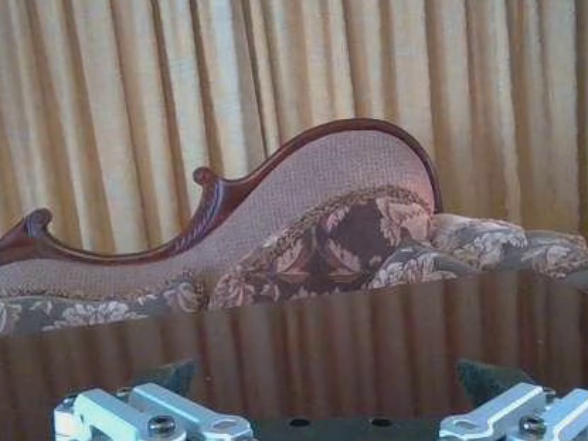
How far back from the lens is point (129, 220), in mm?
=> 2404 mm
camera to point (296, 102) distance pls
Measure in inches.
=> 97.6 in
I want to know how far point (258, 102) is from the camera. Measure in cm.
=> 242.6 cm
